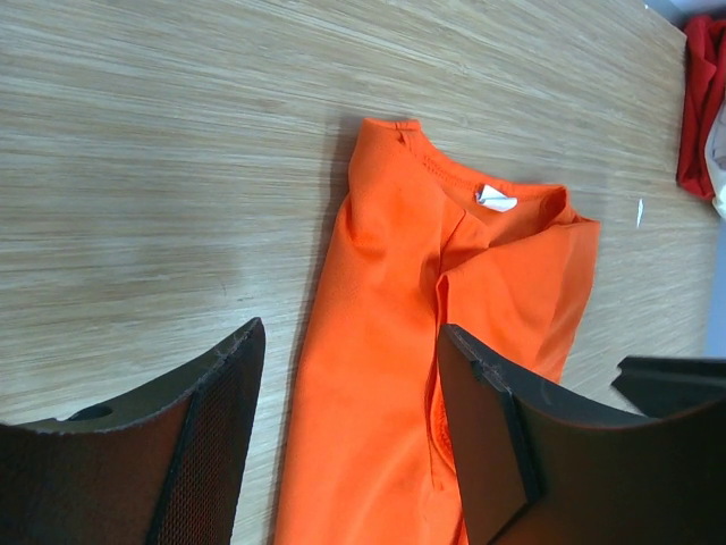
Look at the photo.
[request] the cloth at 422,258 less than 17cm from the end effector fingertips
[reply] yes
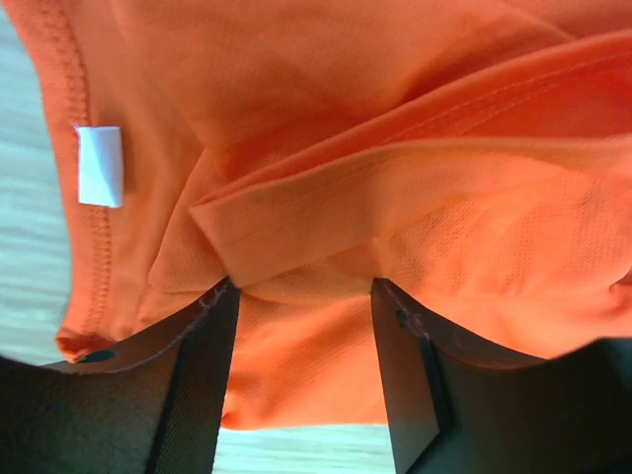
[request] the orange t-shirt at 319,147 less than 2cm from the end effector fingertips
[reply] no
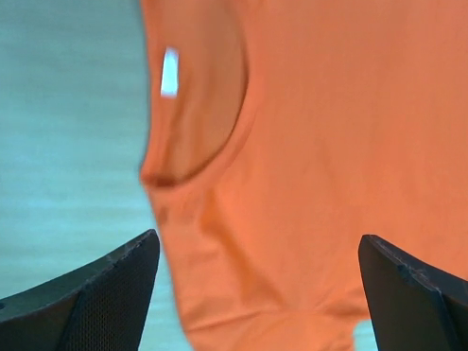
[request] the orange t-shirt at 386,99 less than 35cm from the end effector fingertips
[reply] yes
